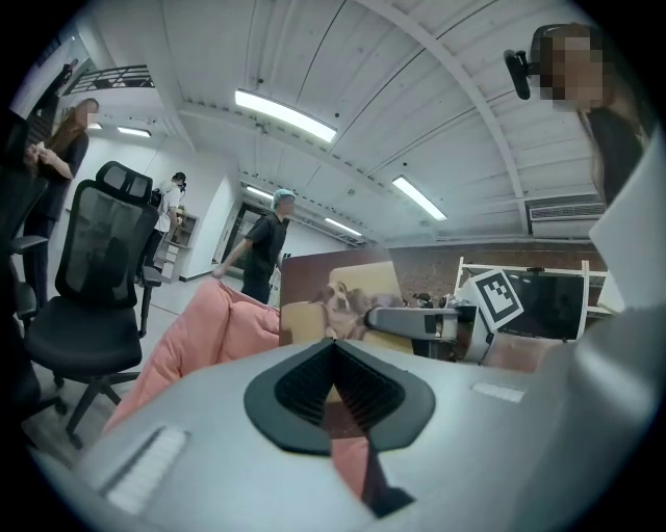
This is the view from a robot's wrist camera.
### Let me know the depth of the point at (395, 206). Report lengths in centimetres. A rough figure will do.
299cm.

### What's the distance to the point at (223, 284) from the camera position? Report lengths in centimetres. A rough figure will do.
51cm.

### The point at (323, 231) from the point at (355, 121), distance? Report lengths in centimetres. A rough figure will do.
403cm.

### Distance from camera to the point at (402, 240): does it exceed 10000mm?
Nope.

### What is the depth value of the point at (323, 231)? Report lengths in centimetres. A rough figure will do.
550cm.

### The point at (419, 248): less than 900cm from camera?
Yep.

